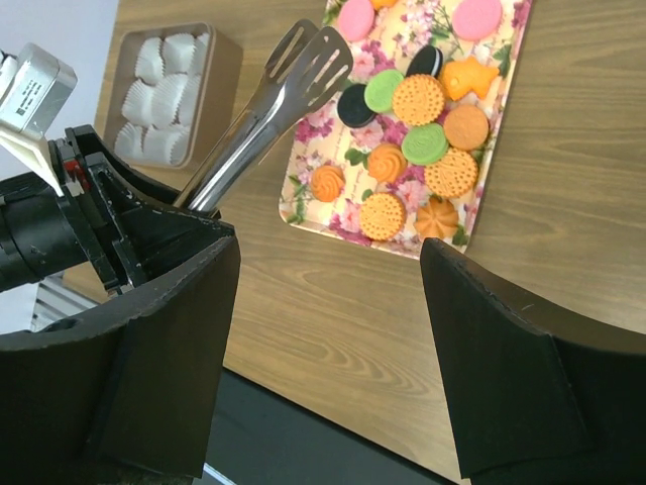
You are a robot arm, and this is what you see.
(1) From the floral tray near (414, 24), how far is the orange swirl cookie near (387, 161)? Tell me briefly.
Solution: I'd say 15 cm.
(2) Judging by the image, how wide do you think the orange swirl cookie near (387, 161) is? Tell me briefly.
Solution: Around 4 cm across.
